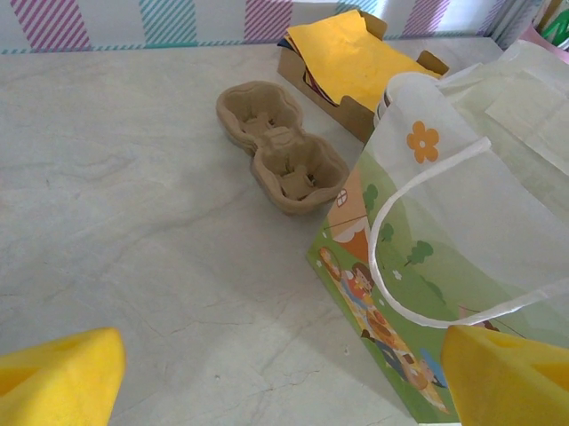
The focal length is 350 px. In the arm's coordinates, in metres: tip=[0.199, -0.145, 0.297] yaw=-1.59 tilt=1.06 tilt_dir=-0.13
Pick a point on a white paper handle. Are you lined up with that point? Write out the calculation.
White paper handle: pixel (560, 287)
Spot straight below the gripper: (227, 419)
Offset right in the picture ≈ 0.133 m
Offset up in the picture ≈ 0.036 m
Picture right, in the arm's axes = (cos(yaw), sin(yaw)) = (cos(-1.59), sin(-1.59)) = (-0.019, -1.000)
Picture up, in the arm's axes = (-sin(yaw), cos(yaw)) = (1.000, -0.019)
Move = offset right × picture right + offset up × picture up = 0.133 × (-0.019, -1.000) + 0.036 × (1.000, -0.019) = (0.033, -0.134) m
Goal = tip + move = (0.199, -0.145) + (0.033, -0.134) = (0.232, -0.279) m
Length of the move = √(0.033² + (-0.134)²) = 0.138 m
Lined up (within 0.02 m)? 0.138 ≥ 0.02, so no
